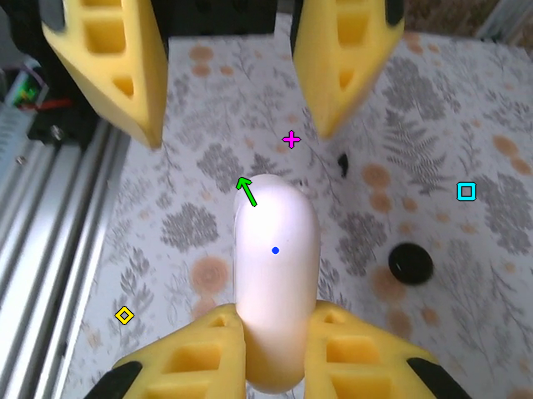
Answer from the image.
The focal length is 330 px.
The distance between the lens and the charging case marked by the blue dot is 7.3 centimeters.
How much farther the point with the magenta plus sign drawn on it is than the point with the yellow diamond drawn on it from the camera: 14.0 centimeters.
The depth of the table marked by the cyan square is 44.2 centimeters.
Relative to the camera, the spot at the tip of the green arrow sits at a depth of 40.2 centimeters.
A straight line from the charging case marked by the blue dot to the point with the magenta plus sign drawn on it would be 38.8 centimeters long.
